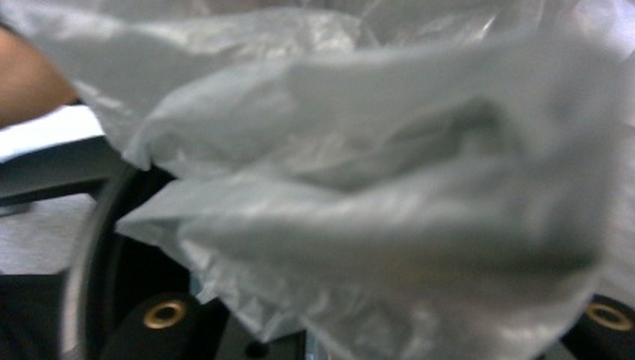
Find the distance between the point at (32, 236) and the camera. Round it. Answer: Close to 115 cm.
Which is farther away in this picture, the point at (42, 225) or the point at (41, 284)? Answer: The point at (42, 225) is more distant.
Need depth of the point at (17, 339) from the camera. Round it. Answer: 35 cm from the camera.
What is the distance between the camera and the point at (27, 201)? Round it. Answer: It's about 46 cm away.
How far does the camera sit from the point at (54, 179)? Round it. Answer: Estimated at 46 cm.
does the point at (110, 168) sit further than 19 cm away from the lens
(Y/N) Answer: Y
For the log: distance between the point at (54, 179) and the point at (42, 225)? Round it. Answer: approx 97 cm
